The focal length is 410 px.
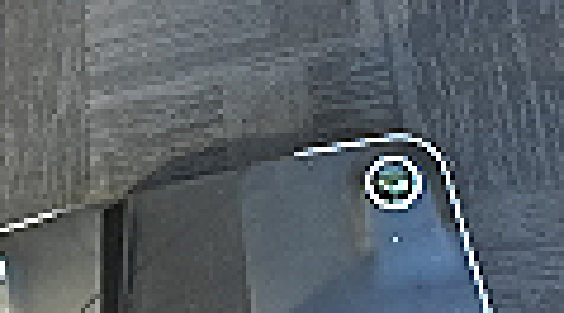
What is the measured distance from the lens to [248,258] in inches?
18.27

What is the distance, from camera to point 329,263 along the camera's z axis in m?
0.431

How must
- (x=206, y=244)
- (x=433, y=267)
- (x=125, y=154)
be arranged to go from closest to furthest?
(x=433, y=267) → (x=206, y=244) → (x=125, y=154)

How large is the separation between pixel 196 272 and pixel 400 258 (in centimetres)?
23.3

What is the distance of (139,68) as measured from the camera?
864 mm

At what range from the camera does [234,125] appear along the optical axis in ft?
2.572

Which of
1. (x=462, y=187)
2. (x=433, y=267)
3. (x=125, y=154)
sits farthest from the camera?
(x=125, y=154)

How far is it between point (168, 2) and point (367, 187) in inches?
25.79

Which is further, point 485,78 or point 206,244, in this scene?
point 485,78

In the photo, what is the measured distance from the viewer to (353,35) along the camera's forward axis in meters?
0.745

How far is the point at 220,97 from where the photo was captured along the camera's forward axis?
0.802m

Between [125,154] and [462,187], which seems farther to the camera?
[125,154]

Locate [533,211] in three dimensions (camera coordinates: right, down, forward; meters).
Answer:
(0.379, 0.082, 0.626)

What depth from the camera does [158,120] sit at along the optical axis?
0.832 metres

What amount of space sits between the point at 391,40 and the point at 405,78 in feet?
0.242

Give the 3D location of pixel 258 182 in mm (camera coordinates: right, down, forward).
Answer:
(-27, 30, 479)

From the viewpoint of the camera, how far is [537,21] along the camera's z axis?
2.165 feet

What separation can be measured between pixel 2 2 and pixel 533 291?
49.98 inches

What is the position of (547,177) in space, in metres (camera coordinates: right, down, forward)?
(0.401, 0.032, 0.626)

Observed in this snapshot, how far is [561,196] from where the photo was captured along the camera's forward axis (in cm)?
61.7

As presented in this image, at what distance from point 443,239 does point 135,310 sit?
0.369 meters

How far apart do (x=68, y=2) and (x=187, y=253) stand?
2.479 ft

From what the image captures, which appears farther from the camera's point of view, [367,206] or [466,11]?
[466,11]
